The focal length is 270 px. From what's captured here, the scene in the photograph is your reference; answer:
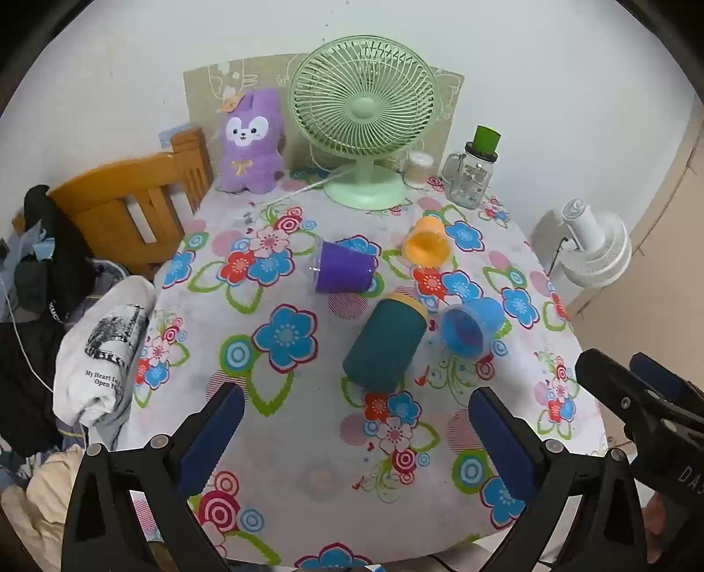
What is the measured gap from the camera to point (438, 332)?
359 mm

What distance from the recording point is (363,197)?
0.498 metres

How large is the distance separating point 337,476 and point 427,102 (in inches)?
19.68

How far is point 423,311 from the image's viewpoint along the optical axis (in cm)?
31.3

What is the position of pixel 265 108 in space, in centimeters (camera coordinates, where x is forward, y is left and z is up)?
(40.7, 17.6, 38.9)

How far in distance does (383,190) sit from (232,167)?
1.033 ft

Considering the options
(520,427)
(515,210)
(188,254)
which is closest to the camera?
(520,427)

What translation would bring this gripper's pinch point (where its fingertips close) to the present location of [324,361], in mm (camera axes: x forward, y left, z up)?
(193, 36, -32)

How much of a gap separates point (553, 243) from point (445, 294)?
2.694 ft

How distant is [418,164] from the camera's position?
1.701 ft

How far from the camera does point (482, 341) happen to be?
292 millimetres

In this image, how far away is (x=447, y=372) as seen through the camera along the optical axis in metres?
0.327

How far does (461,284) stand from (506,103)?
1.630 ft

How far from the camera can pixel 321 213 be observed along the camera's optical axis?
1.588 ft

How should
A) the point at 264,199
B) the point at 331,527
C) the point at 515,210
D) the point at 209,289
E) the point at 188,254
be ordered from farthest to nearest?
the point at 515,210 > the point at 264,199 > the point at 188,254 > the point at 209,289 > the point at 331,527

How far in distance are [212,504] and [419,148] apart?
764 mm

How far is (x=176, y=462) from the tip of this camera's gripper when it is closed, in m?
0.091

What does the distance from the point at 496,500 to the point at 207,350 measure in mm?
415

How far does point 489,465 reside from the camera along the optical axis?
258mm

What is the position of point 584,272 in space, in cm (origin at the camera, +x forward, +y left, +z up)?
(59.8, -70.4, 10.3)

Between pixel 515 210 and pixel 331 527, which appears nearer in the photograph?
pixel 331 527

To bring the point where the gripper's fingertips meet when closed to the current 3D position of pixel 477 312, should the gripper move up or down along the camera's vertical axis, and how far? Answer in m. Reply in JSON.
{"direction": "up", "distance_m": 0.028}

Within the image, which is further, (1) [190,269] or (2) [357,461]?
(1) [190,269]

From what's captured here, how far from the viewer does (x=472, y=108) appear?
466mm

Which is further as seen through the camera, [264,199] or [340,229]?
[264,199]

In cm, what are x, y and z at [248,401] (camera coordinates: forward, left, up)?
(28.5, 12.3, -11.2)

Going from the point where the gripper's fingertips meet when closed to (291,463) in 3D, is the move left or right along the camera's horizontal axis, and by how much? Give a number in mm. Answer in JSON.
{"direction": "left", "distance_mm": 68}
